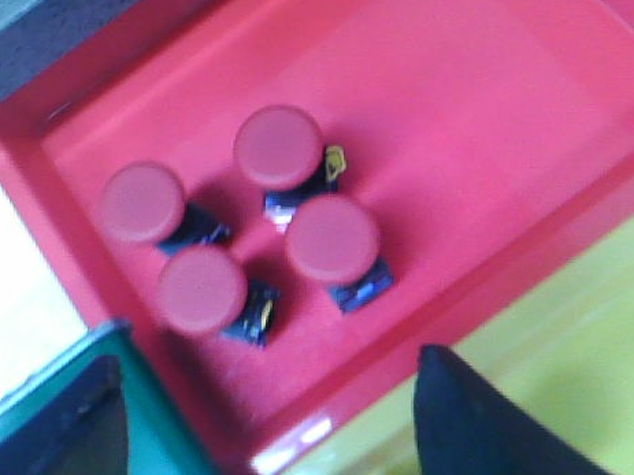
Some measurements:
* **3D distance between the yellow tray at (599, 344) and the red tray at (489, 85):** 13.4 centimeters
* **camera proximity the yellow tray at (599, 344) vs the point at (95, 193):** the yellow tray at (599, 344)
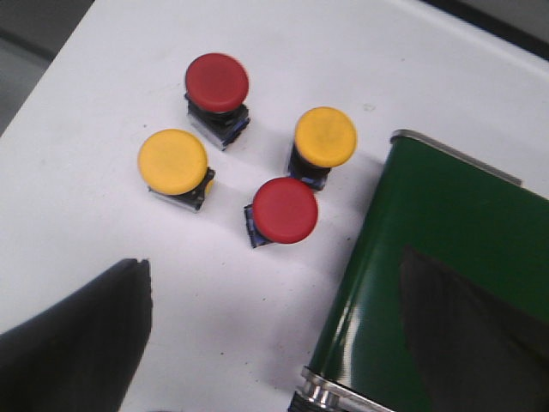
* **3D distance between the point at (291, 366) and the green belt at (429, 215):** 13.7 centimeters
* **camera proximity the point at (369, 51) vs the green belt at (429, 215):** the green belt at (429, 215)
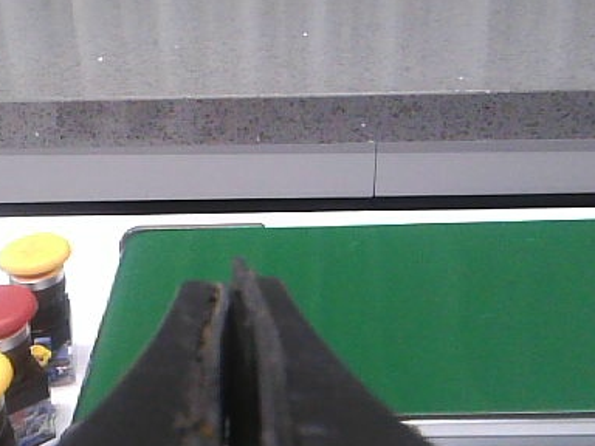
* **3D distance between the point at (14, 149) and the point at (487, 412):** 40.8 centimeters
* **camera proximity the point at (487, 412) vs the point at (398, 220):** the point at (487, 412)
